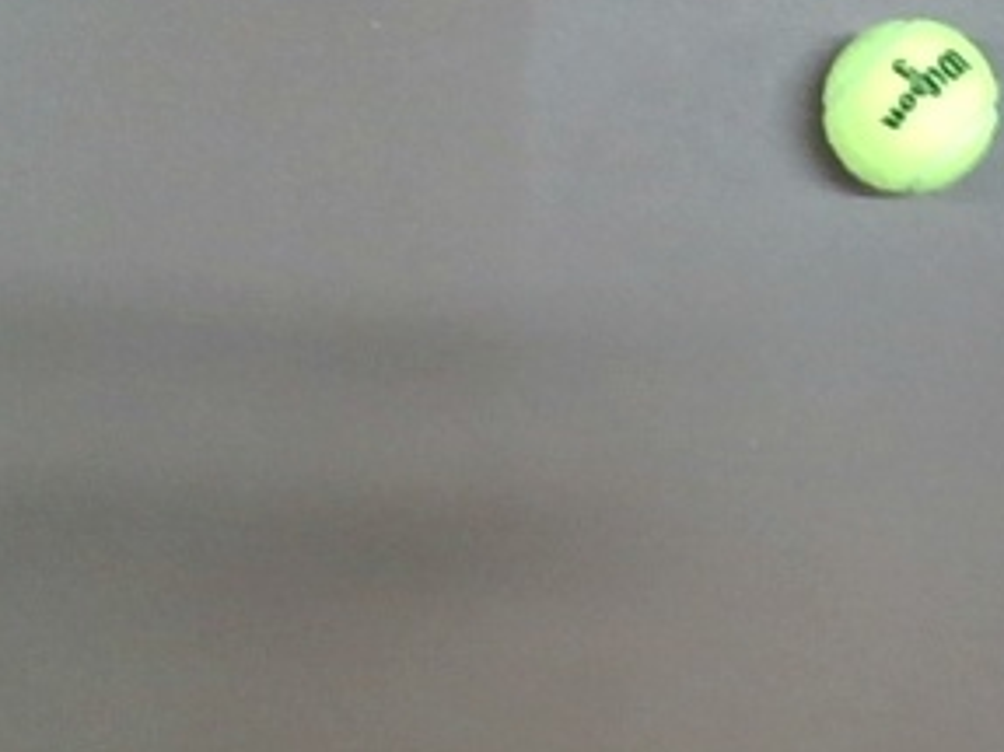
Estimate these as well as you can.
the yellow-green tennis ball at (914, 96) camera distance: 529 mm
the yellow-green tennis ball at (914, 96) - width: 69 mm
